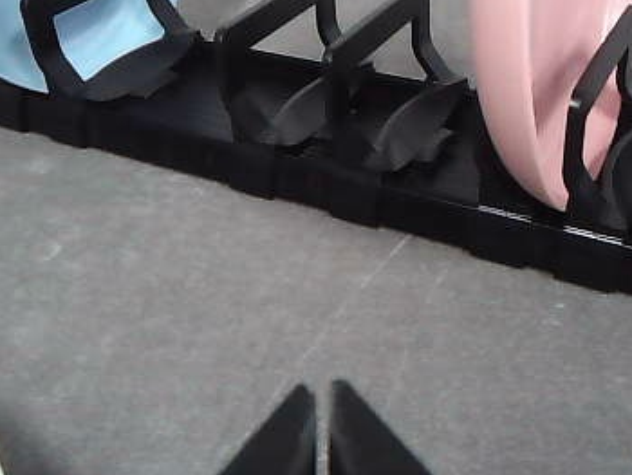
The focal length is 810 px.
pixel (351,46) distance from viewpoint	13.9 in.
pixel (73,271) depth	13.7 in.
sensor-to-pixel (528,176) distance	11.6 in.
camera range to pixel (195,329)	12.4 in.
